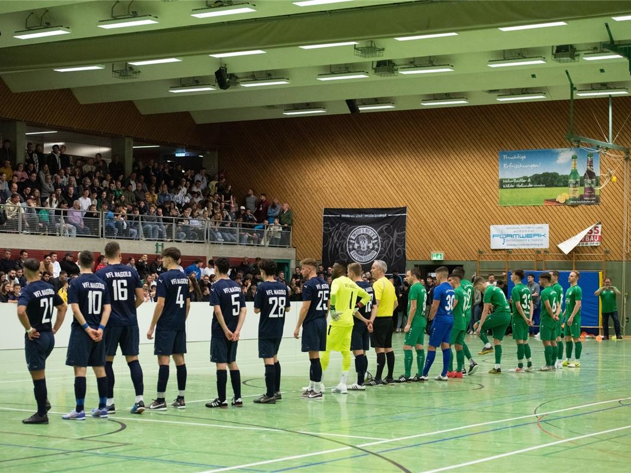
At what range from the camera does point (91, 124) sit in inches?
1353

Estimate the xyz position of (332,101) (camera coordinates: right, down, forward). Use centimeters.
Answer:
(66, -540, 3512)

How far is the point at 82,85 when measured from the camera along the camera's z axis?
30215 mm

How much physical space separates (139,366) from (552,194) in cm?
2559

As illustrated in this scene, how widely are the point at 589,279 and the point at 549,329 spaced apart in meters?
15.8

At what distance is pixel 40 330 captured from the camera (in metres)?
10.2

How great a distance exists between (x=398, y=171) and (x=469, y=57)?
10291 mm

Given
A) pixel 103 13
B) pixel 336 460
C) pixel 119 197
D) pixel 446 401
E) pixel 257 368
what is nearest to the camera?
pixel 336 460

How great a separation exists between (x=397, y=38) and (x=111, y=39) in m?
8.23

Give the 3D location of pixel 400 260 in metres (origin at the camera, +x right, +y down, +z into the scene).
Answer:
(3.47, 0.98, 36.08)

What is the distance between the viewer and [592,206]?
33340 millimetres

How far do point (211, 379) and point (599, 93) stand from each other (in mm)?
20029

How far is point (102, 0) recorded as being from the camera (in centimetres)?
2163

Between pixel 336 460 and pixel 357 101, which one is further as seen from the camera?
pixel 357 101

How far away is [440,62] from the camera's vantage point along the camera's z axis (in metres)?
27.5

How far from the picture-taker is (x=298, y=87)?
107ft

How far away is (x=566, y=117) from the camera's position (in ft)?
111

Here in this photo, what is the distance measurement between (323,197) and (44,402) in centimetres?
2843

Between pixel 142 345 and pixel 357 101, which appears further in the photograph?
pixel 357 101

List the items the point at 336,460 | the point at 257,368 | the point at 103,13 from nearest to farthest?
1. the point at 336,460
2. the point at 257,368
3. the point at 103,13

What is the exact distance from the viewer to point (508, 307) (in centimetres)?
1774

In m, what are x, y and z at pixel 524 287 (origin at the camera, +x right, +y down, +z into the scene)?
(4.25, 1.03, 17.81)

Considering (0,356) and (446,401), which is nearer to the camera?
(446,401)
